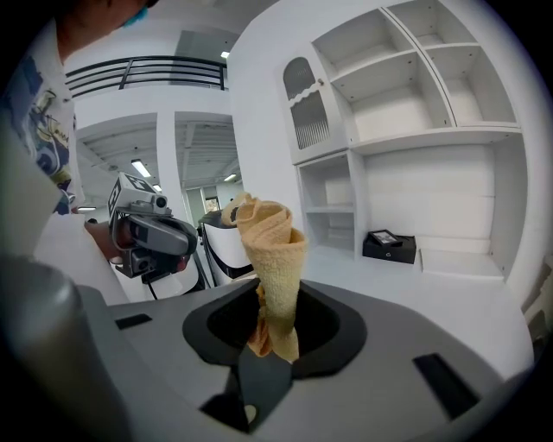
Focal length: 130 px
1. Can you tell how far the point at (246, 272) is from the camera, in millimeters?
896 millimeters
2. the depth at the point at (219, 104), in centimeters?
133.3 centimeters
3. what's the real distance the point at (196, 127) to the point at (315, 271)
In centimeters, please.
266.8 centimeters
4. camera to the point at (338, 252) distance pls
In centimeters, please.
66.1 centimeters
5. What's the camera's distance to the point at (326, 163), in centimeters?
62.8 centimeters
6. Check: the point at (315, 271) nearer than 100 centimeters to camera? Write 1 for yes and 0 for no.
1
